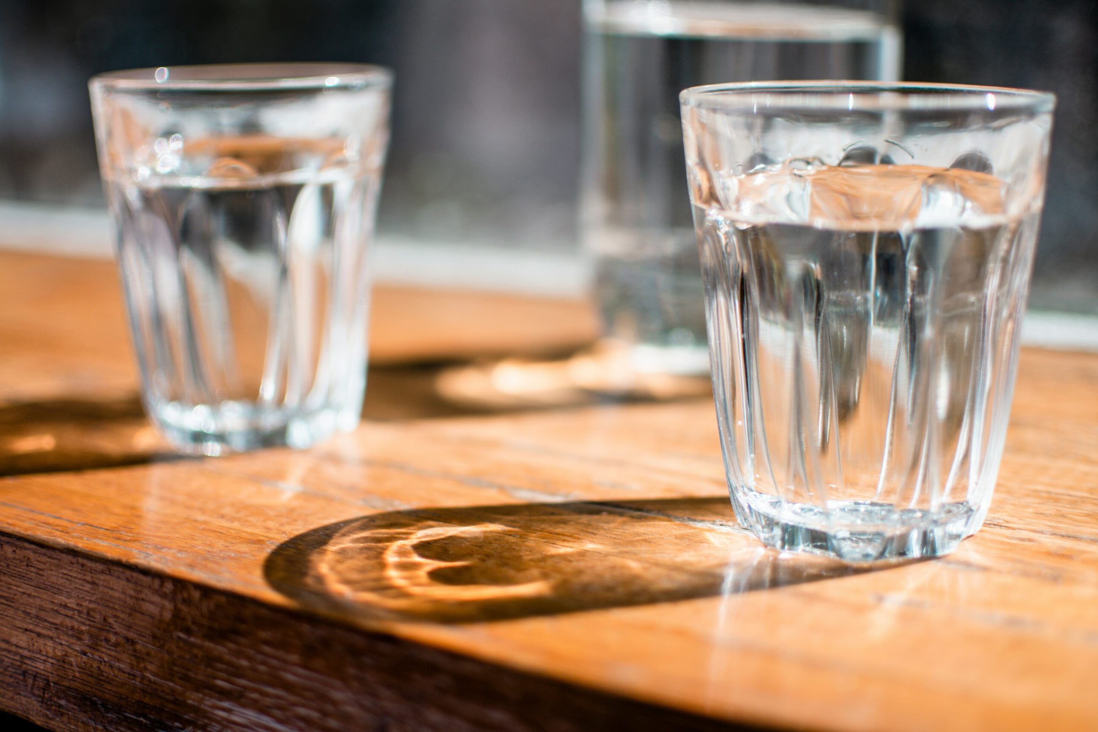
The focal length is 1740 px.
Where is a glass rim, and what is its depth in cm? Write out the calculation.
Pixel: (867, 97)
Opposite edges: (679, 97), (1054, 100)
Span in the image = √((1054 − 679)² + (100 − 97)²) = 375 px
Physical span ≈ 7.5 cm
Depth = focal length × physical span / span in the image = 1740 × 7.5 / 375 = 34.8 cm
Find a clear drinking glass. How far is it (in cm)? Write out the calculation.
Pixel: (863, 302)
Opposite edges: (860, 558), (867, 85)
Span in the image = √((867 − 860)² + (558 − 85)²) = 473 px
Physical span ≈ 9.6 cm
Depth = focal length × physical span / span in the image = 1740 × 9.6 / 473 = 35.3 cm
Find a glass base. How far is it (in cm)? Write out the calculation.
Pixel: (854, 528)
Opposite edges: (740, 519), (971, 532)
Span in the image = √((971 − 740)² + (532 − 519)²) = 231 px
Physical span ≈ 4.7 cm
Depth = focal length × physical span / span in the image = 1740 × 4.7 / 231 = 35.4 cm
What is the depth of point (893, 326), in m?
0.346
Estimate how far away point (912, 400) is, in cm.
35.1
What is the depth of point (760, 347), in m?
0.360
